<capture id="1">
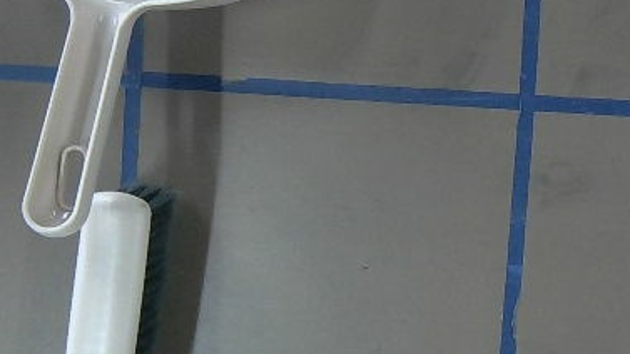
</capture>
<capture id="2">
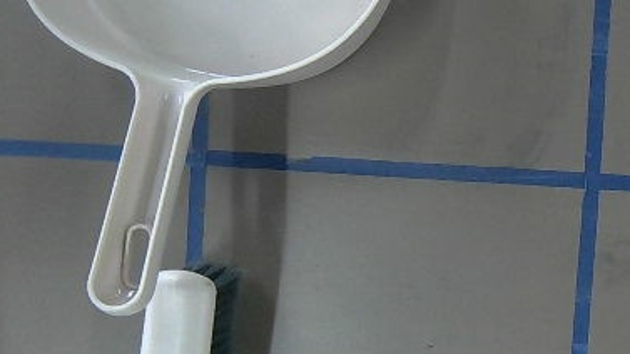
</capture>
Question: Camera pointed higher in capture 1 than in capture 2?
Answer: no

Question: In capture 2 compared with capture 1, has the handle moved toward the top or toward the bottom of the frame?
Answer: toward the bottom

